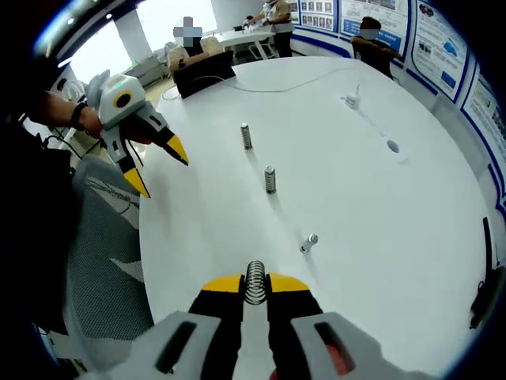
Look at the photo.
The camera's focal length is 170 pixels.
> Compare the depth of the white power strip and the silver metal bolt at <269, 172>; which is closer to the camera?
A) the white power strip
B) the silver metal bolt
B)
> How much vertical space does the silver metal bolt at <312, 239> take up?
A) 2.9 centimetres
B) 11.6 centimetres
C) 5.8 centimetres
C)
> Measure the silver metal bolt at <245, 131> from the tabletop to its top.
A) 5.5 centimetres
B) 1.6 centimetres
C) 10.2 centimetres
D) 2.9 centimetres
A)
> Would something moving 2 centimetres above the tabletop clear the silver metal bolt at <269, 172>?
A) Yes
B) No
B)
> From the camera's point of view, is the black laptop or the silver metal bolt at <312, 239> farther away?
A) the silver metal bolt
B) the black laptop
B)
